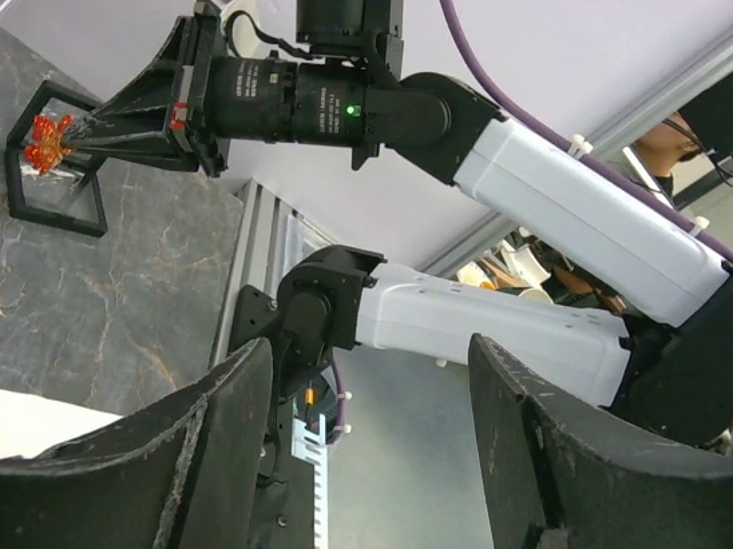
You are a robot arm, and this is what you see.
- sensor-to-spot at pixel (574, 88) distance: 64.9 centimeters
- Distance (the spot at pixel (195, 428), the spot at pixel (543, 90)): 66.5 centimeters
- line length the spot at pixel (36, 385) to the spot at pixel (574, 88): 64.1 centimeters
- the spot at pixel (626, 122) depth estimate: 66.2 centimeters
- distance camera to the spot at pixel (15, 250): 37.3 centimeters
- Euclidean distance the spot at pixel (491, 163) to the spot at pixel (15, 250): 33.5 centimeters
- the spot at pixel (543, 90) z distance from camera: 64.8 centimeters
